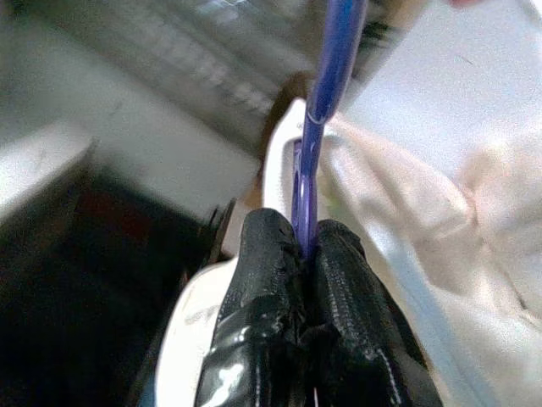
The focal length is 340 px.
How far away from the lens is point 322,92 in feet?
0.263

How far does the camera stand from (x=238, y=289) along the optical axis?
6.6 cm

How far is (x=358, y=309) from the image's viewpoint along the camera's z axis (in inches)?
2.41

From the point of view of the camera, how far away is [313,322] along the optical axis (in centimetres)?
6.6

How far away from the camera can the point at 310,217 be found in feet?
0.284

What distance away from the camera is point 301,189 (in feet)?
0.298

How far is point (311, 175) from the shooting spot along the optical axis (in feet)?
0.302

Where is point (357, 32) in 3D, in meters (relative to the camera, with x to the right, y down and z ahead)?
(0.019, -0.036, 0.072)

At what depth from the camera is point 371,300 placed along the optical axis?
63 millimetres

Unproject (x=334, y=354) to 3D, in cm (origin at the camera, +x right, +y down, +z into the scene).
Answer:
(1.1, 2.7, 5.9)

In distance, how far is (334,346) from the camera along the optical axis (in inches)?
2.34
